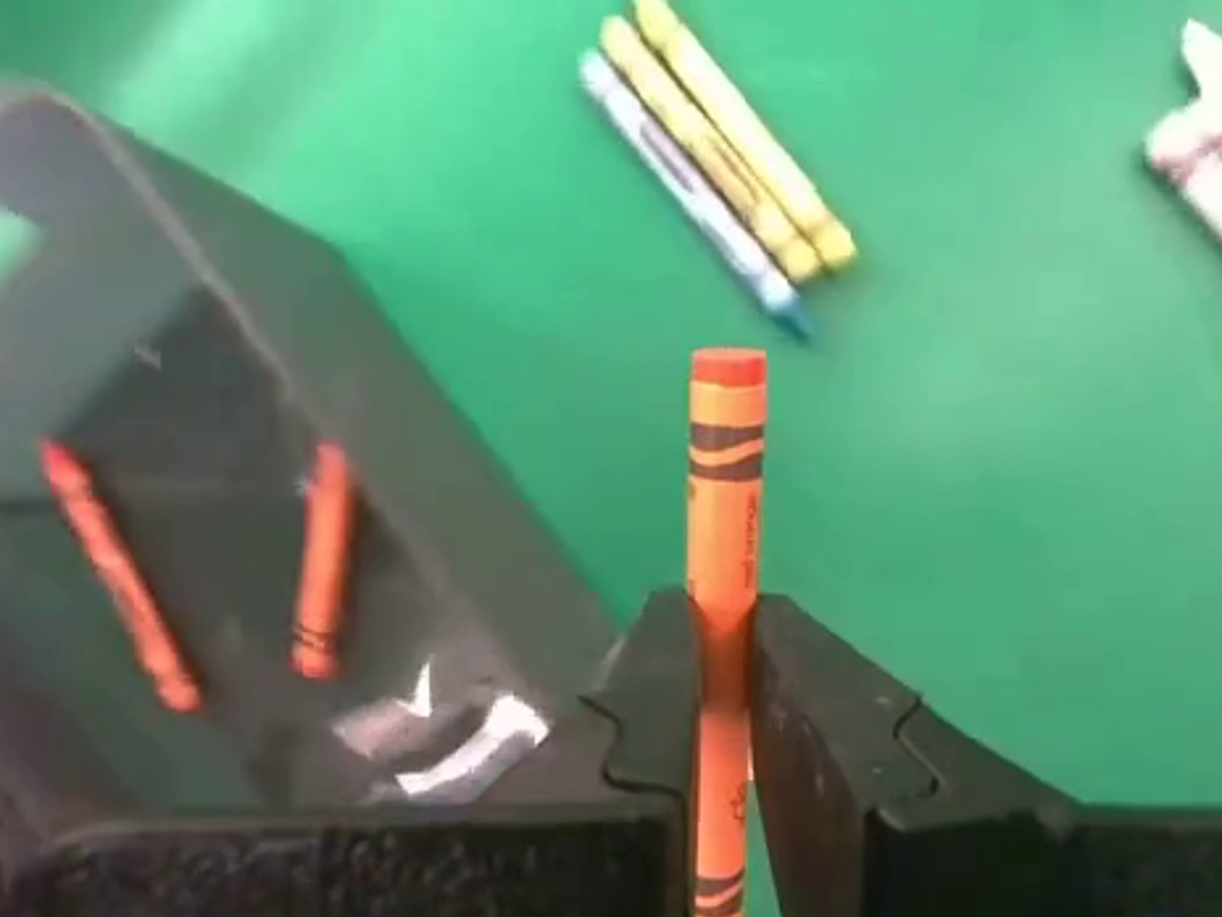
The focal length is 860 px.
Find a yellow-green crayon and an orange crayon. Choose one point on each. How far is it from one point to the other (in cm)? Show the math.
Yellow-green crayon: pixel (730, 114), depth ≈ 21.1 cm
Orange crayon: pixel (69, 478), depth ≈ 25.0 cm
Gap across the image ≈ 21.1 cm
Depth gap = 25.0 - 21.1 = 3.9 cm
Total distance = √(gap across the image² + depth gap²) = √(21.1² + 3.9²) = 21.5 cm
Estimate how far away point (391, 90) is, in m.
0.235
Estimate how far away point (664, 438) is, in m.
0.228
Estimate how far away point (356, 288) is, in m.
0.234
